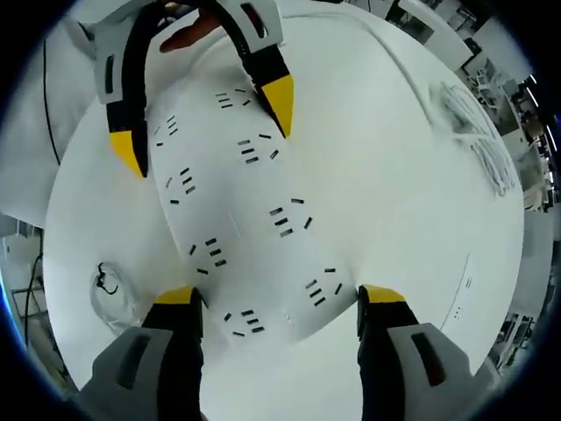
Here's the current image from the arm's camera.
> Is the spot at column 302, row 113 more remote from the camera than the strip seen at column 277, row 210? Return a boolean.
true
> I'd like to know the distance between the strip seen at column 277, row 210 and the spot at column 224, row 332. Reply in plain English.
About 8.4cm, straight-line.
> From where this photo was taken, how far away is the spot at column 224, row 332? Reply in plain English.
The spot at column 224, row 332 sits about 9.4cm away.
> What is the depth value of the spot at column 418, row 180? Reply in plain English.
14.3cm or so.
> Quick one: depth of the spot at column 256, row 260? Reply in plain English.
10.0cm, roughly.
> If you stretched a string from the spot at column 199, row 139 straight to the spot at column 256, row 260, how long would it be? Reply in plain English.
Looks like 8.2cm.
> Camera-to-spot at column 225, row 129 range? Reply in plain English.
Its depth is about 10.6cm.
